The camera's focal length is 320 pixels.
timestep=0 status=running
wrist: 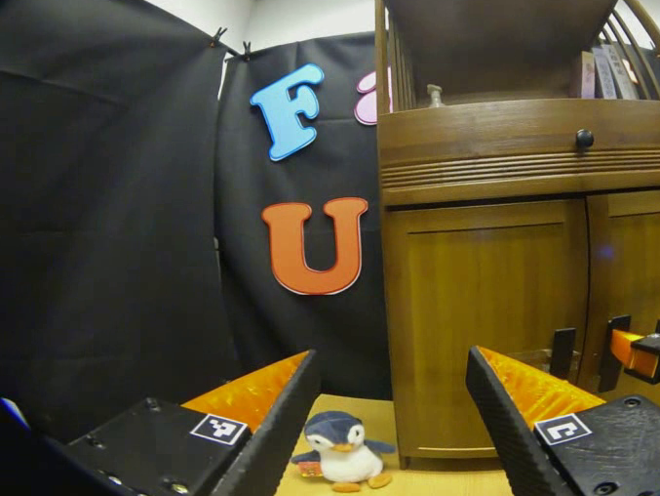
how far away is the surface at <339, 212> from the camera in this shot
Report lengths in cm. About 80.0 cm
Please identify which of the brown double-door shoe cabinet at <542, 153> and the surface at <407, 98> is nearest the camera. The brown double-door shoe cabinet at <542, 153>
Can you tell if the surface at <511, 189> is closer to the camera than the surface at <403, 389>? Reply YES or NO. YES
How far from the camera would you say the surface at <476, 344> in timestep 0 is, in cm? About 36.5 cm
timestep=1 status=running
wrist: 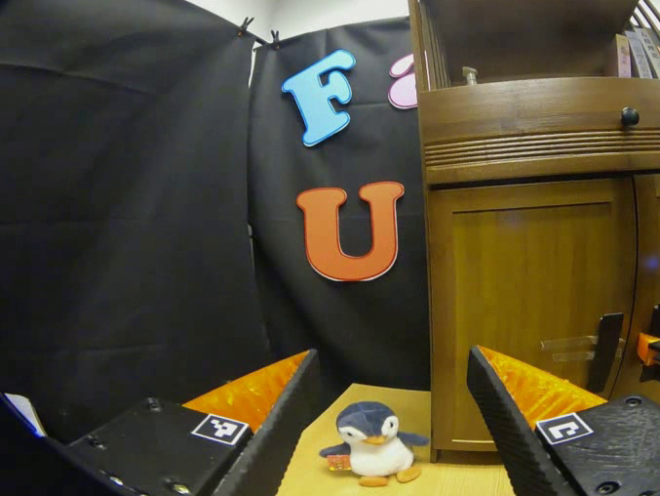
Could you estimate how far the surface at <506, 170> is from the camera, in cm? About 30.1 cm
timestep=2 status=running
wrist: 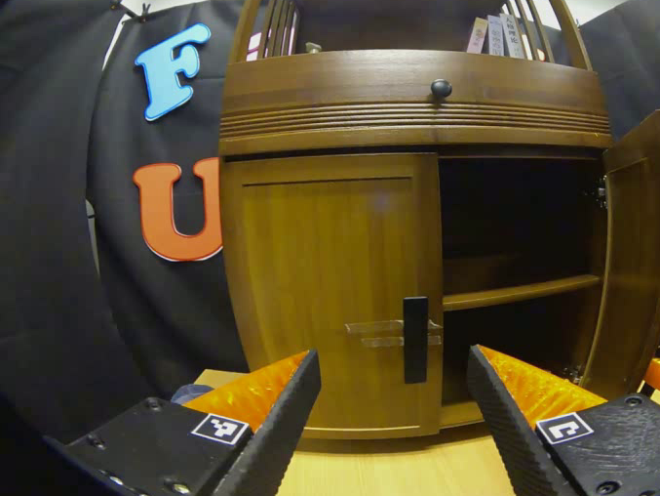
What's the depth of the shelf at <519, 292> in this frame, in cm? About 36.3 cm
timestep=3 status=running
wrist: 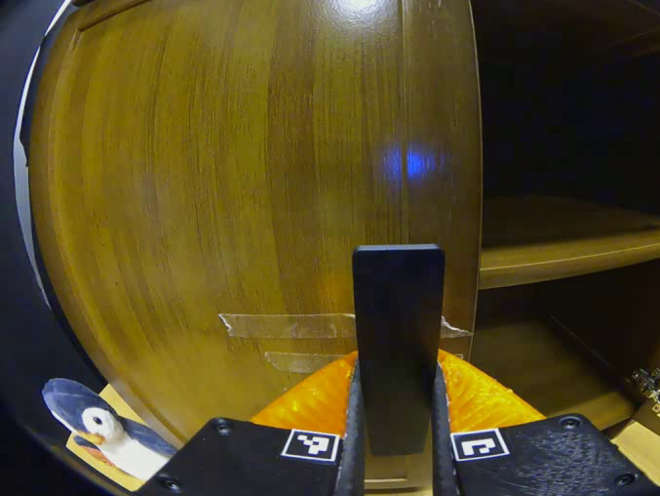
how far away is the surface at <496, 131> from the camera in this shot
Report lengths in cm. About 35.7 cm
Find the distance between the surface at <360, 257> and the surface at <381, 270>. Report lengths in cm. About 0.9 cm
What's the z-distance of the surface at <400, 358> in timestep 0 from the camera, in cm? About 40.8 cm
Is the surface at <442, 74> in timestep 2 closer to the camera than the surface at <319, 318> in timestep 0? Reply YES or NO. YES
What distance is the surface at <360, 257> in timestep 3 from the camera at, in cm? About 10.8 cm
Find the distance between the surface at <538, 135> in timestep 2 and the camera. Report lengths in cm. About 29.5 cm
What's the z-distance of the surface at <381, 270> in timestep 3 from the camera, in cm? About 10.7 cm
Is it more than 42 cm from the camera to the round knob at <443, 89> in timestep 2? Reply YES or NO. NO
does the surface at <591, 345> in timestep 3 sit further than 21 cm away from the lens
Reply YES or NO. YES
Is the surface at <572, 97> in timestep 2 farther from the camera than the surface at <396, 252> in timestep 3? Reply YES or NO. YES
